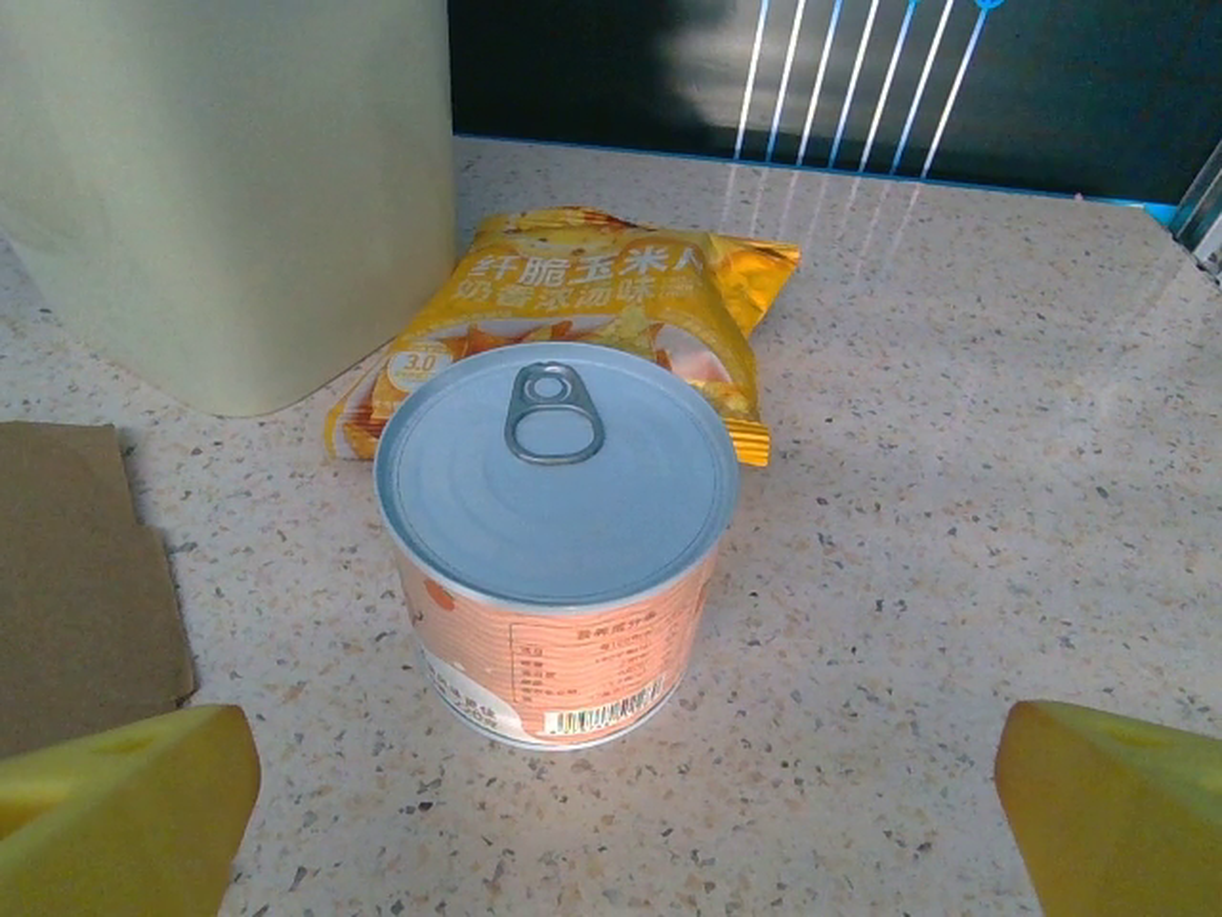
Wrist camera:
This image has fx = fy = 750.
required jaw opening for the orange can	2.7 in
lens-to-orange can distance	5.5 in
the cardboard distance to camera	7.8 in
